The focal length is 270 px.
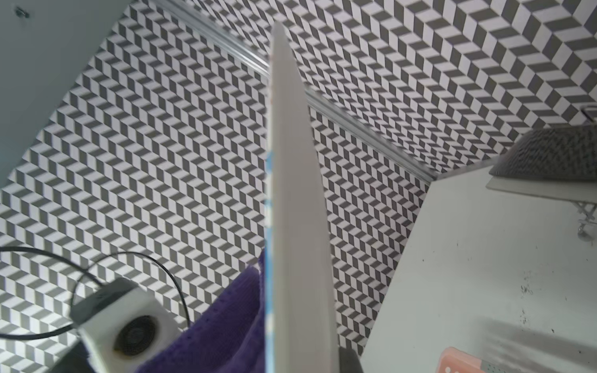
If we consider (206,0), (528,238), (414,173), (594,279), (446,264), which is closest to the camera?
(594,279)

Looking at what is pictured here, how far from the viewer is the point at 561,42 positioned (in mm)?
349

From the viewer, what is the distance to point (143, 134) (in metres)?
0.648

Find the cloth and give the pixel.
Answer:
(206,370)

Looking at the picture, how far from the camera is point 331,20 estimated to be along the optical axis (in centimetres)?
51.3

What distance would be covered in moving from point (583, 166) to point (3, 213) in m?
0.951

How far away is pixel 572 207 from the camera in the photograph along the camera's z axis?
0.371 m

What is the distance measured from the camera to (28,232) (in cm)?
58.5

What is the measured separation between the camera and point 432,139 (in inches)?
25.39

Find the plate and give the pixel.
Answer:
[296, 226]

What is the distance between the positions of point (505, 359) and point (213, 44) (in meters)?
0.829

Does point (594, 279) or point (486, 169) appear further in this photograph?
point (486, 169)

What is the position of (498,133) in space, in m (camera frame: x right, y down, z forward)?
(0.395, -0.097, 0.530)

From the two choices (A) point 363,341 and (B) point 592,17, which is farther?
(A) point 363,341

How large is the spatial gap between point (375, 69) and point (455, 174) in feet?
1.097

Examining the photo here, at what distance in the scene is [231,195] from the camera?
66.8 cm

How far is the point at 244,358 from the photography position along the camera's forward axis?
0.071 metres

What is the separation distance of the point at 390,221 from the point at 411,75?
1.181 feet

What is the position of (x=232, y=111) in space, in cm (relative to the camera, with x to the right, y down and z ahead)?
(-16.6, -17.5, 69.5)
